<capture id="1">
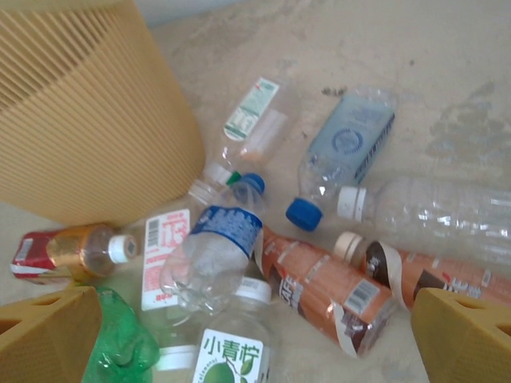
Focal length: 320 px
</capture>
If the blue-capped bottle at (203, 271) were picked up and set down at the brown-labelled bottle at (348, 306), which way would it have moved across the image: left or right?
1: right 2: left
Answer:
1
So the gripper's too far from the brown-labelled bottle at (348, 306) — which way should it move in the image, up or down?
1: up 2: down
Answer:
2
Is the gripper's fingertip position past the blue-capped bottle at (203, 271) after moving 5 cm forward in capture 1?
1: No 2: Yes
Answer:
1
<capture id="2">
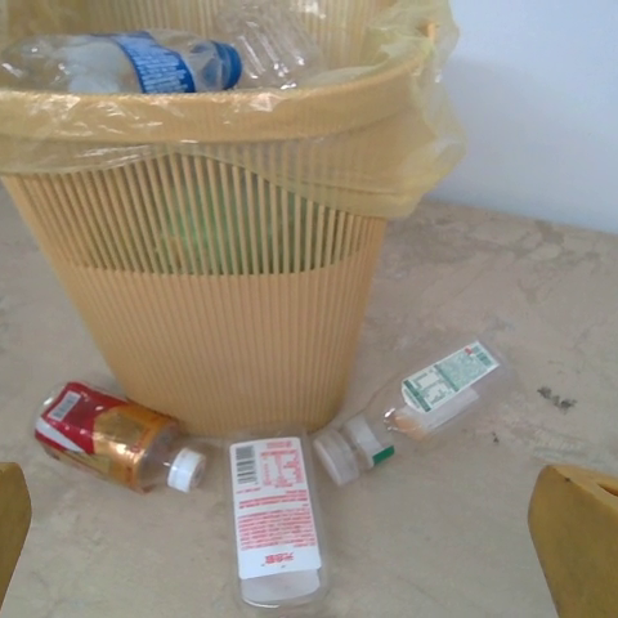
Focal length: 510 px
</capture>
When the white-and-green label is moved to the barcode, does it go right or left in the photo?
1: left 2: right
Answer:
1
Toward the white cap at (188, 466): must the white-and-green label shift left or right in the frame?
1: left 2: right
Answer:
1
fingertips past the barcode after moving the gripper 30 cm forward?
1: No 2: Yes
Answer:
2
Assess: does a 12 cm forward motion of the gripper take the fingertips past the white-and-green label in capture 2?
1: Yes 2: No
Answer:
2
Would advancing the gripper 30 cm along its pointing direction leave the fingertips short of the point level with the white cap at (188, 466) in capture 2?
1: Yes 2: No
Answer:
2
